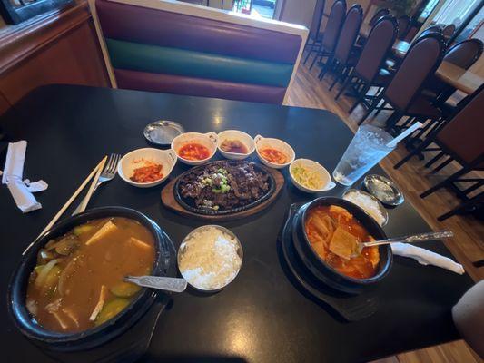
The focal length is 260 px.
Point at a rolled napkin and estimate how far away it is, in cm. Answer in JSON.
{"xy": [426, 257], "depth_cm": 38.8}
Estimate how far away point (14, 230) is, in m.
0.34
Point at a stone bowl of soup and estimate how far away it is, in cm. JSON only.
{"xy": [88, 279], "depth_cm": 27.5}
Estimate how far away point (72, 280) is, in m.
0.27
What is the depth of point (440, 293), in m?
0.37
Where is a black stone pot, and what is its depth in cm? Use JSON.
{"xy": [111, 325], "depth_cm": 23.3}
